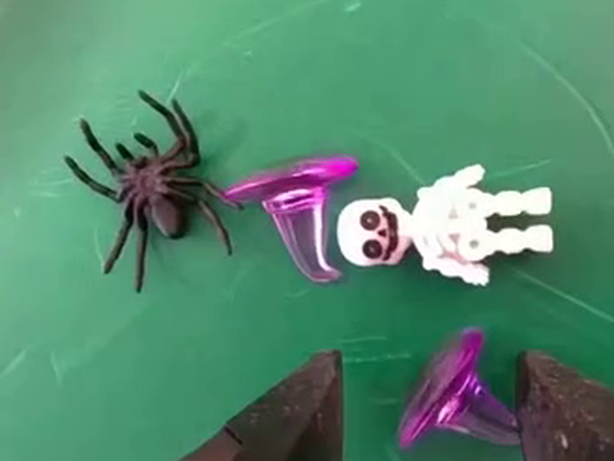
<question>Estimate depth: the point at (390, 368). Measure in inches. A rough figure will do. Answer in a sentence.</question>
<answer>The camera is separated from the point at (390, 368) by 4 inches.</answer>
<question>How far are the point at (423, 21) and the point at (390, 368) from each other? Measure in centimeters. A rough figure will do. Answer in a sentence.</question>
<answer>The actual distance between the point at (423, 21) and the point at (390, 368) is close to 6 centimeters.</answer>
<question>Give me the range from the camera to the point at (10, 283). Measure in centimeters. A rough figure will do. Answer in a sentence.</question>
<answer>The distance from the camera to the point at (10, 283) is 13 centimeters.</answer>
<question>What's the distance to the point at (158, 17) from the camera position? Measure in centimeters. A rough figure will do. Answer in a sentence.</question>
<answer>Along the camera's viewing axis, the point at (158, 17) is 12 centimeters out.</answer>
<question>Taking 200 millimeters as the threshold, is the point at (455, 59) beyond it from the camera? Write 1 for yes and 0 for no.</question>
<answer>0</answer>
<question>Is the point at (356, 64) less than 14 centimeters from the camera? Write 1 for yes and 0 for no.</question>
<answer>1</answer>
